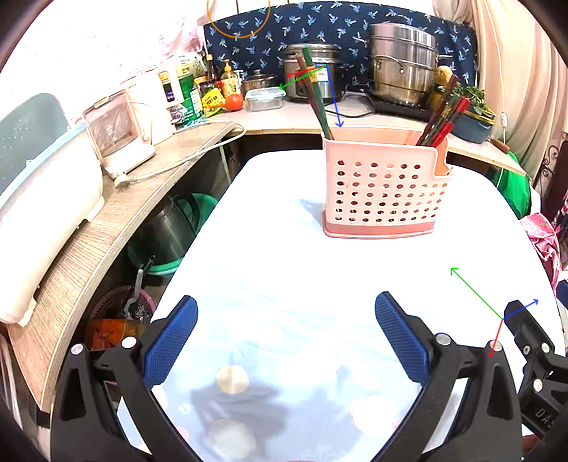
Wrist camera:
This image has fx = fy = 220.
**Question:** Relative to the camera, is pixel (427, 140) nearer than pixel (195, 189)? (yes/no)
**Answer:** yes

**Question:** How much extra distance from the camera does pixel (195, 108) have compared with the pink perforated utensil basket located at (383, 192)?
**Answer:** 16.6 inches

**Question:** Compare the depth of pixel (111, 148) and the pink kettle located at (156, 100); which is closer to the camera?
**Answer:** pixel (111, 148)

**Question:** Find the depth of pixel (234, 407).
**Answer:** 6.3 inches

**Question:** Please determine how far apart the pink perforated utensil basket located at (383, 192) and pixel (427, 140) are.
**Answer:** 3.6 inches

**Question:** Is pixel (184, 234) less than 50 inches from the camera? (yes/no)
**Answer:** yes

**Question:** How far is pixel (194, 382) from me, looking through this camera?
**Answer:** 7.1 inches

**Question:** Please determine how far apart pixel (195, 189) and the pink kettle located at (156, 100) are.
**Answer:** 14.2 inches

